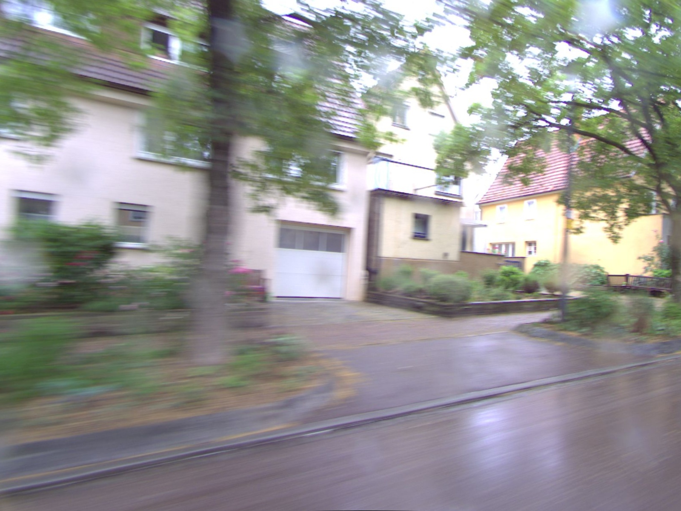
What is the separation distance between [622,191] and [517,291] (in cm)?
445

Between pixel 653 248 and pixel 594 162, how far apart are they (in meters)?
10.5

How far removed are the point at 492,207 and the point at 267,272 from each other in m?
21.6

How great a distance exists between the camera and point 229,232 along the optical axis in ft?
16.6

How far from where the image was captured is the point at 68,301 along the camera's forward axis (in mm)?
7970

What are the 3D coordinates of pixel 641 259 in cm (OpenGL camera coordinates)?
(1504, -19, -2000)

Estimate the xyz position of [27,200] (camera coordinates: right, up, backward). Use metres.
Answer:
(-8.76, 1.48, -12.41)

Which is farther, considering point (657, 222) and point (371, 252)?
point (657, 222)

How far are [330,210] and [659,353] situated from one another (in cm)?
610

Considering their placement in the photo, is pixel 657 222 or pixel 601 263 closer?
pixel 657 222

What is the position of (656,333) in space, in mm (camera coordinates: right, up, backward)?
(5919, -1406, -7479)

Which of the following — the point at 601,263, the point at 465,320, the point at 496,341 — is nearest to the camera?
the point at 496,341

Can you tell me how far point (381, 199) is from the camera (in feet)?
46.5

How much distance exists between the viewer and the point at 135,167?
1100 centimetres

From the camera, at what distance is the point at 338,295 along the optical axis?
13.8 metres

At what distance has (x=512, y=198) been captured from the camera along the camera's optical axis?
2763cm

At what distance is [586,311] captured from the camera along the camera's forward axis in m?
7.59

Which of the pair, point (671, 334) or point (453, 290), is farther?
point (453, 290)

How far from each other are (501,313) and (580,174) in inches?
194

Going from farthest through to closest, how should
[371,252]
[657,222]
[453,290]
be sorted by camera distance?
[657,222]
[371,252]
[453,290]

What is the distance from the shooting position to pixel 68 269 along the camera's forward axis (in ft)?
25.2

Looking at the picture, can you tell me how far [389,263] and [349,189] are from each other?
9.07 feet

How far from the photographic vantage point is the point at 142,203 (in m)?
11.1
